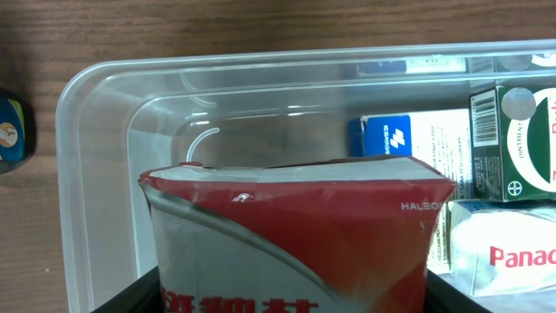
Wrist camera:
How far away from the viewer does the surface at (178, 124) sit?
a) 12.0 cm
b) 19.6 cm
b
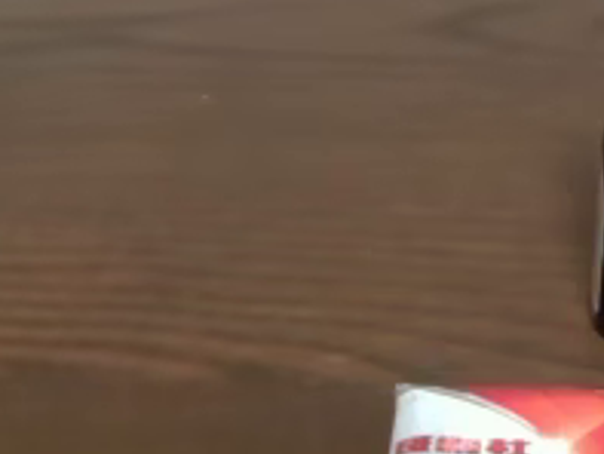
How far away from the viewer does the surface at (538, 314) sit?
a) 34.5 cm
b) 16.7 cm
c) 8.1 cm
a
